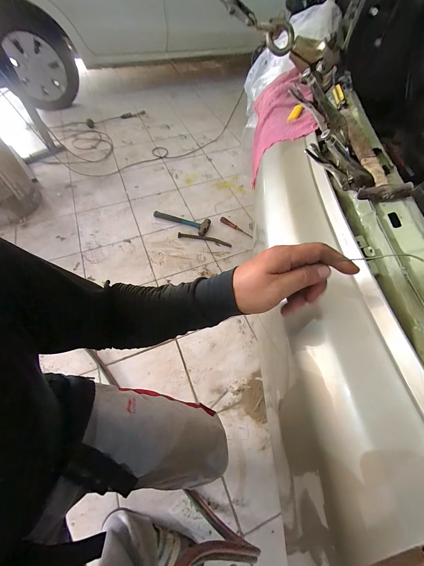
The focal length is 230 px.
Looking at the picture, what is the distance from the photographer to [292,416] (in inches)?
22.44

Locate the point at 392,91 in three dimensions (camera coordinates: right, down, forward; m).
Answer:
(0.668, -0.705, 0.854)

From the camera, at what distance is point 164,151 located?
1.701 meters

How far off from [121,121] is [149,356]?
2.200 m

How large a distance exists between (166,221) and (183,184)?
37.5 cm

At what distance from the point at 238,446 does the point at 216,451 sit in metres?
0.342

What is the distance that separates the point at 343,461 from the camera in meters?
0.227

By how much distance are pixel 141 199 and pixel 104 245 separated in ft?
1.319

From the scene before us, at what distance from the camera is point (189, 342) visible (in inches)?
37.44

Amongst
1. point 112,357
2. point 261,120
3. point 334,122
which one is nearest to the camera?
point 334,122

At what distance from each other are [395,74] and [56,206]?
1751 mm

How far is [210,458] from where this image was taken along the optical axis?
481 mm

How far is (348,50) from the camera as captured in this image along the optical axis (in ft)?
2.447

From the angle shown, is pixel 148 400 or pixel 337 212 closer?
pixel 337 212

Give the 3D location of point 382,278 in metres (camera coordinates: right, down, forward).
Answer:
(0.234, -0.006, 0.317)

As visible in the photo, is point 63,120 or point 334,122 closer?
point 334,122

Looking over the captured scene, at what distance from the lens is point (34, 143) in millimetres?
1915

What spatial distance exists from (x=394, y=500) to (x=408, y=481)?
0.021m

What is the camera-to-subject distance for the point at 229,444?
0.766 meters

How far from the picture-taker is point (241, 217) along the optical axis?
4.401 ft

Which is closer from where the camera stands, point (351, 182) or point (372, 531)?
point (372, 531)

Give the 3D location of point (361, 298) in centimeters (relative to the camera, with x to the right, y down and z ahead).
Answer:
(19.3, 2.0, 29.9)

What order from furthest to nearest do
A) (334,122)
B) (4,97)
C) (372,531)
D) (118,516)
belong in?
(4,97), (118,516), (334,122), (372,531)
